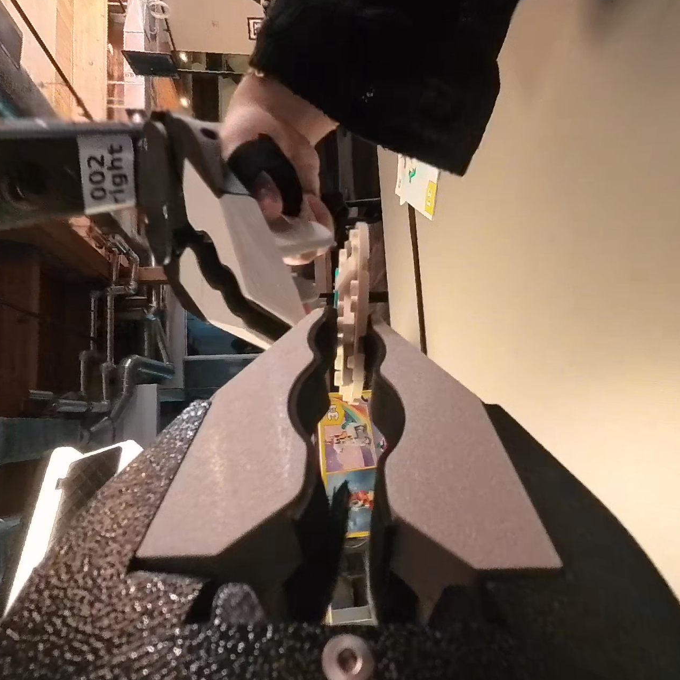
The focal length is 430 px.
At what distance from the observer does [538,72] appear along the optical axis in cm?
31.9

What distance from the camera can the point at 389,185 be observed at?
748 mm

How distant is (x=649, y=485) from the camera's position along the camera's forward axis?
0.220m

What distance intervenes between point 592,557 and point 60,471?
2.049 ft

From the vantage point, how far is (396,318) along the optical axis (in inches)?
27.95

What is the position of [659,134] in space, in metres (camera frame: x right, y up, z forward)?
(0.158, 0.100, 0.218)

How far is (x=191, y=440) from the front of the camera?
0.276ft

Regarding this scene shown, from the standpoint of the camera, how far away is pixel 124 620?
55mm

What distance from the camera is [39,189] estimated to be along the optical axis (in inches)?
8.33

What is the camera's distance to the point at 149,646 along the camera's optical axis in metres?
0.049

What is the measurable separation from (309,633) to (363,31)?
259 millimetres

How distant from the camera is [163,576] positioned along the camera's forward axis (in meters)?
0.060

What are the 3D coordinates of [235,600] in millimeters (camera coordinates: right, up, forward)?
(-14, -36, 57)

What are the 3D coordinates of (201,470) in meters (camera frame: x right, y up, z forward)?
(-0.025, -0.024, 0.077)
